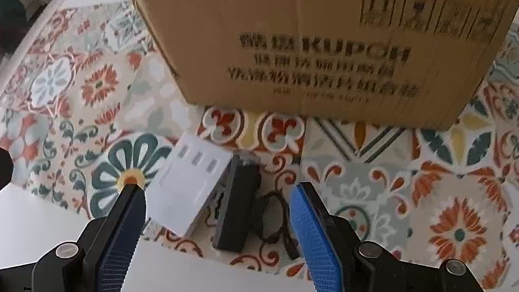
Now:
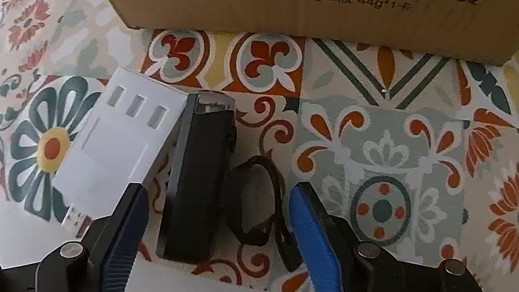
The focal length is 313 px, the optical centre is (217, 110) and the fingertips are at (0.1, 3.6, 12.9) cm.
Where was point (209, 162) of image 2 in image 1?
[244, 195]
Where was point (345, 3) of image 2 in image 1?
[330, 99]
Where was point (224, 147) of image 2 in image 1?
[253, 186]
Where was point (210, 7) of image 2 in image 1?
[246, 97]
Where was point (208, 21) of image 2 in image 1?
[244, 104]
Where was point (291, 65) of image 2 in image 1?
[297, 134]
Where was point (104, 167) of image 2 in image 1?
[176, 197]
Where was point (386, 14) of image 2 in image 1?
[356, 104]
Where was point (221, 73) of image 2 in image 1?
[251, 139]
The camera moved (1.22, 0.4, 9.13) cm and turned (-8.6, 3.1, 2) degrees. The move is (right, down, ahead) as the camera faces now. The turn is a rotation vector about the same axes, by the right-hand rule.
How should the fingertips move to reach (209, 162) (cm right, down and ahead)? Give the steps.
Same point in image 1: (244, 195)
Lens distortion: too large to triangulate
Depth ≈ 12.1 cm
Right of the camera = (x - centre x) · depth / focal length = (209 - 217) · 12.1 / 313 = -0.3 cm
Down from the camera = (y - centre y) · depth / focal length = (162 - 110) · 12.1 / 313 = 2.0 cm
From the fingertips = (right, down, depth) - fingertips = (-0.3, 2.0, 12.1) - (0.1, 3.6, 12.9) = (-0.4, -1.6, -0.8) cm
If I closed now, would that point be between the fingertips? maybe
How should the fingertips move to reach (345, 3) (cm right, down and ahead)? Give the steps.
Same point in image 1: (330, 99)
Lens distortion: too large to triangulate
Depth ≈ 12.4 cm
Right of the camera ≈ 5.6 cm
Down from the camera ≈ -4.7 cm
From the fingertips = (right, down, depth) - fingertips = (5.6, -4.7, 12.4) - (0.1, 3.6, 12.9) = (5.5, -8.3, -0.5) cm
If I closed now, would that point be between the fingertips? no
